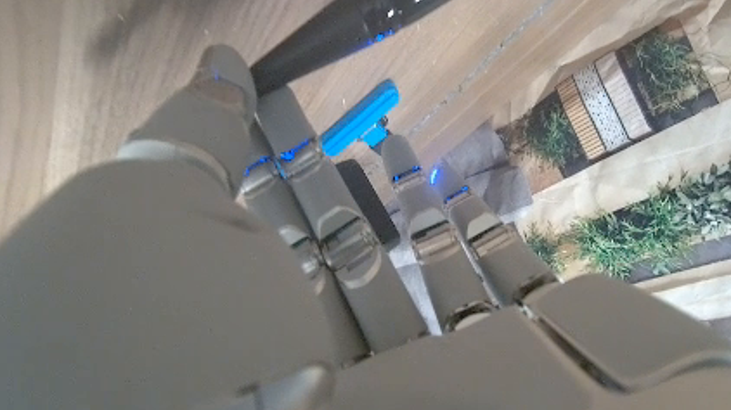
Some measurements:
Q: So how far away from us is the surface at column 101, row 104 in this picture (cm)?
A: The camera is 17.3 cm from the surface at column 101, row 104.
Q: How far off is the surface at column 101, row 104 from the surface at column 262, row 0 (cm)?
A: Roughly 7.6 cm.
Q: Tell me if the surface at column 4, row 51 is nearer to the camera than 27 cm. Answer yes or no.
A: Yes
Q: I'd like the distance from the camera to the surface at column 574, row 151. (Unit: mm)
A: It's about 594 mm away.
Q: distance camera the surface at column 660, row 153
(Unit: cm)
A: 51.6 cm.
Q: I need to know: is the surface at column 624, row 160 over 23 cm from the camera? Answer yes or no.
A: Yes
